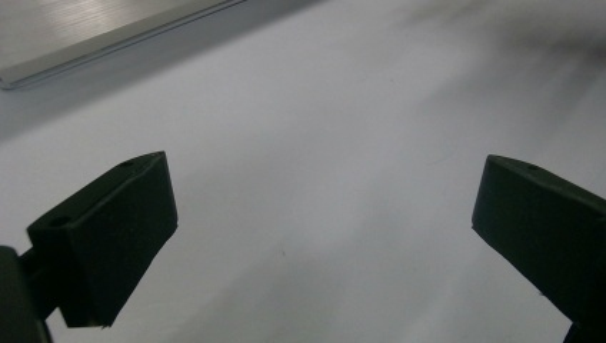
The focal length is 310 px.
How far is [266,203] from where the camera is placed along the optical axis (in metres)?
0.156

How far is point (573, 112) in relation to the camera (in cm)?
20.3

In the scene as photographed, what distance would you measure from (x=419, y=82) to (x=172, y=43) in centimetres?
18.6

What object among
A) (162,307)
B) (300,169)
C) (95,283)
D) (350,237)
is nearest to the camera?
(95,283)

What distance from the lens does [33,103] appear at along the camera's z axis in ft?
0.636

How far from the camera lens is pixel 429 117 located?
0.195m

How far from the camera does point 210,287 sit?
0.428 feet

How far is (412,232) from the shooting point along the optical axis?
14.9 cm

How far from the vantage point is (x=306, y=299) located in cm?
12.9

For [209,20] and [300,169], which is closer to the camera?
[300,169]

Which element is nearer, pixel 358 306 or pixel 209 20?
pixel 358 306

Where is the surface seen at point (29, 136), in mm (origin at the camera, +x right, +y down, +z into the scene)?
(-158, -20, 178)

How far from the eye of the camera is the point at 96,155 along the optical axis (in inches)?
6.73

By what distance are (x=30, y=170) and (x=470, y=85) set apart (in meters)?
0.275

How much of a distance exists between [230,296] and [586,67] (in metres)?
0.296

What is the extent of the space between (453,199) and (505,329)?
0.201ft

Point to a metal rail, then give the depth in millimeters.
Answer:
(107,37), 217 millimeters

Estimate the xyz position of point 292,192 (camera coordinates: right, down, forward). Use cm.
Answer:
(-0.6, 1.1, 16.0)
